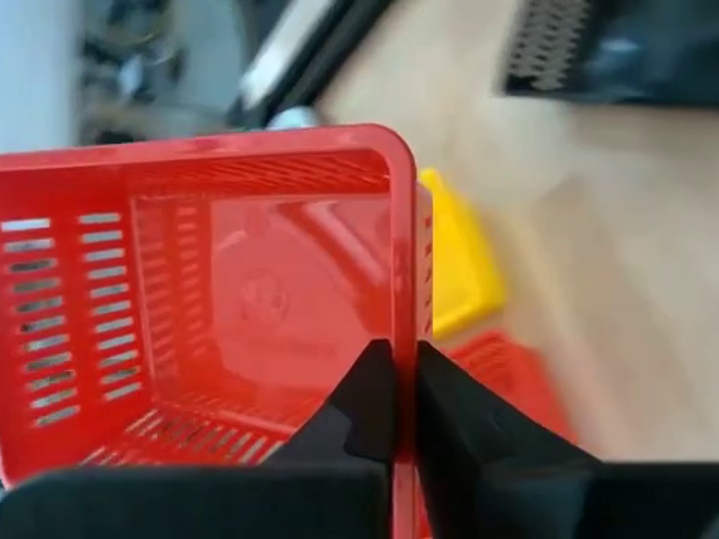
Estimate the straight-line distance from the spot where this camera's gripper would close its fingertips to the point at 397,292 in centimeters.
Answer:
2.5

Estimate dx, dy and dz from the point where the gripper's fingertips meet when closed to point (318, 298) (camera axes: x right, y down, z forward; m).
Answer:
(-0.025, -0.010, 0.057)

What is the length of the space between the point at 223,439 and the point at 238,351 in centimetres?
3.3

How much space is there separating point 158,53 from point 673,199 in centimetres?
451.0

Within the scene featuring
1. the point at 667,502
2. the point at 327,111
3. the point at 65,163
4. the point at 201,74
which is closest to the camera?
the point at 667,502

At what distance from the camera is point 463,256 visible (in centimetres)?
31.4

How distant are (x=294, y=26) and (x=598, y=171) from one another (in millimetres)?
479

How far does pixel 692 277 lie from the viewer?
27.1cm

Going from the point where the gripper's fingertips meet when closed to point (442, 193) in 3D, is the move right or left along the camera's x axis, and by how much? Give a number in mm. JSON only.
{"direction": "right", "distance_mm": 49}

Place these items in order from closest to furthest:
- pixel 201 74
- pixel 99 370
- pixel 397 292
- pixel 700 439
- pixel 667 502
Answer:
pixel 667 502
pixel 397 292
pixel 99 370
pixel 700 439
pixel 201 74

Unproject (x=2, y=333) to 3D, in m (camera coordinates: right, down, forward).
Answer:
(-0.116, 0.021, 0.157)

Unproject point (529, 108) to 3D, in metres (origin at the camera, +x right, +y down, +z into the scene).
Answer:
(0.128, -0.122, 0.365)

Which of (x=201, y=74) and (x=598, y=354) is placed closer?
(x=598, y=354)

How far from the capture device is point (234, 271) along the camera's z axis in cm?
17.8

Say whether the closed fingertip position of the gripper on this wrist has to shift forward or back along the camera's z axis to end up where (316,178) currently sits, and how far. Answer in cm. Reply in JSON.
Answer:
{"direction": "forward", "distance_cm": 4.0}

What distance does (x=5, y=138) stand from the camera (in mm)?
327

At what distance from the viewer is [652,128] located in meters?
0.295

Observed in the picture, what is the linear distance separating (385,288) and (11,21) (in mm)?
329

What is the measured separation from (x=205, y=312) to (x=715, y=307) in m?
0.264

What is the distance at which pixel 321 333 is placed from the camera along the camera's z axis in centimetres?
16.8

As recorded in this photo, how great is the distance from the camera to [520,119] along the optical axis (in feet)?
1.213

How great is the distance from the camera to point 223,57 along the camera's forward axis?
310.0cm

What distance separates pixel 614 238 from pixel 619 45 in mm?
127

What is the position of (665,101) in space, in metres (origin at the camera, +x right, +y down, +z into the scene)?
(0.182, -0.100, 0.285)

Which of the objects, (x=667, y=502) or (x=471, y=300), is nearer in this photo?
(x=667, y=502)

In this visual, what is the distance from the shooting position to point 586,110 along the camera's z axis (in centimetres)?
33.0
